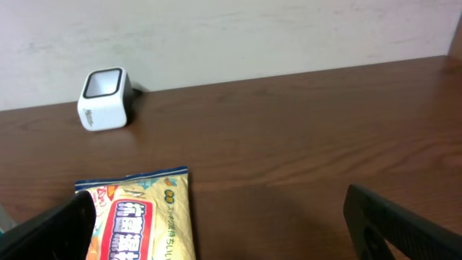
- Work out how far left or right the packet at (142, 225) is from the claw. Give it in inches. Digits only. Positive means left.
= +2.7
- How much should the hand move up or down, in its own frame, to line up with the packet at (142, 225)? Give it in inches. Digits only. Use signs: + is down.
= +4.6
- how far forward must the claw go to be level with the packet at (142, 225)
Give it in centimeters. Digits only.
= 9.9
